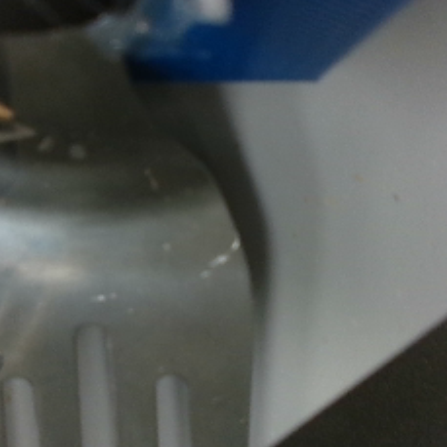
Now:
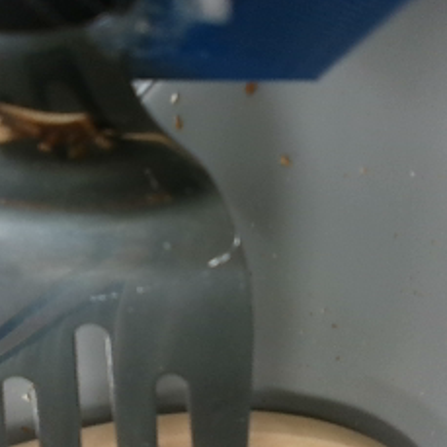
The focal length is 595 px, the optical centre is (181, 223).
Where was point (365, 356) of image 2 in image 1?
out of view
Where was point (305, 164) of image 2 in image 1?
out of view
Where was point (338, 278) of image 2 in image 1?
out of view
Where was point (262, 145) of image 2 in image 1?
out of view
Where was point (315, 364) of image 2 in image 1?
out of view
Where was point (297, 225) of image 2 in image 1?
out of view
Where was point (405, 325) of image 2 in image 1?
out of view
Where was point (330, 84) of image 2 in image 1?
out of view
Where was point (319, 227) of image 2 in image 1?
out of view
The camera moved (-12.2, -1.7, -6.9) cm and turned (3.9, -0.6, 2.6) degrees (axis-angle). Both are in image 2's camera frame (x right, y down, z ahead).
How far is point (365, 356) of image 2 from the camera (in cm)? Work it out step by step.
In image 1: out of view, so can't triangulate
Depth by eye ≈ 15.2 cm
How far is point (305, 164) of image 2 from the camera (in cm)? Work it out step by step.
In image 1: out of view, so can't triangulate
Depth by eye ≈ 13.6 cm
